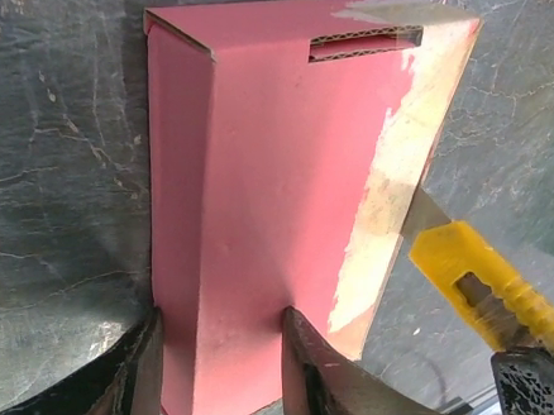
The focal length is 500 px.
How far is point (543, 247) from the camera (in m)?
0.389
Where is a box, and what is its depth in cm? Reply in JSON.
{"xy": [299, 110], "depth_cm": 10.2}
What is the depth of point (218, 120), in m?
0.092
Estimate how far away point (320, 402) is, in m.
0.084
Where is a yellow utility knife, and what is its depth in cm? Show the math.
Location: (487, 291)
Edge pixels: (484, 339), (532, 288)
Span in pixels = √((532 - 484)² + (339 - 288)²) = 70 px
Real span ≈ 1.9 cm
Distance from the camera = focal length · real span / span in pixels = 500 · 1.9 / 70 = 13.6 cm
